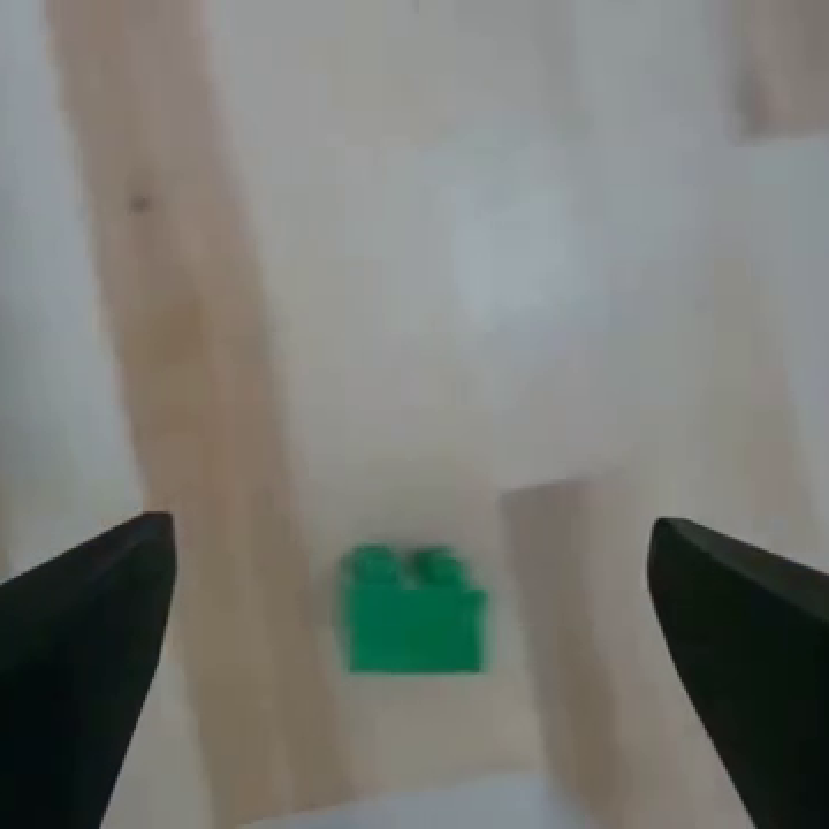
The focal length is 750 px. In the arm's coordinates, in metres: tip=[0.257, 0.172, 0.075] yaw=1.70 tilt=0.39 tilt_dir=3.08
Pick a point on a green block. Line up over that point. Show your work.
Green block: at (415, 606)
Spot straight below the gripper: (359, 495)
Error right in the image ≈ 0.010 m
Error up in the image ≈ -0.022 m
Image right, in the arm's axes = (cos(yaw), sin(yaw)) = (cos(1.70), sin(1.70)) = (-0.129, 0.992)
Image up, in the arm's axes = (-sin(yaw), cos(yaw)) = (-0.992, -0.129)
Move = error right × image right + error up × image up = 0.010 × (-0.129, 0.992) + (-0.022) × (-0.992, -0.129) = (0.021, 0.013) m
New position = tip + move = (0.257, 0.172) + (0.021, 0.013) = (0.278, 0.185) m
Distance to move = √(0.021² + 0.013²) = 0.025 m
Lined up already (within 0.02 m)? 0.025 ≥ 0.02, so no
